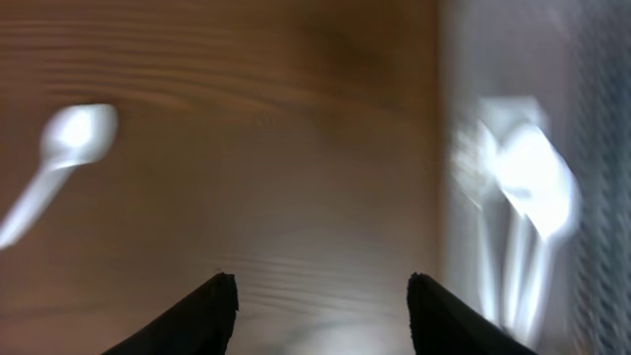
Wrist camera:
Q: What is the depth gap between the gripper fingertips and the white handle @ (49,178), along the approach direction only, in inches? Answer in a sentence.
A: The gripper's remaining advance to be level with the white handle @ (49,178) is 7.4 in.
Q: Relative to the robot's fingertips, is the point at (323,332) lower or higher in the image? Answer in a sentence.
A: In the image, the point at (323,332) appears lower than the robot's fingertips.
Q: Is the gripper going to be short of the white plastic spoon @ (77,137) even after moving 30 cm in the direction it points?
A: no
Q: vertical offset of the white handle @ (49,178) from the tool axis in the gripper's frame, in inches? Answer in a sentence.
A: The gripper's vertical error to the white handle @ (49,178), expressed in its own frame, is 2.2 in down.
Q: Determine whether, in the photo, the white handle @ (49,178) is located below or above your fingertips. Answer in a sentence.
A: The white handle @ (49,178) appears above the fingertips in the photo.
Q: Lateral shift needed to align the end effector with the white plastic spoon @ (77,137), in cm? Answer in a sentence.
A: To line the gripper up with the white plastic spoon @ (77,137), it needs to move 21.0 cm to the left.
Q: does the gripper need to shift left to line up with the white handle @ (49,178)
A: yes
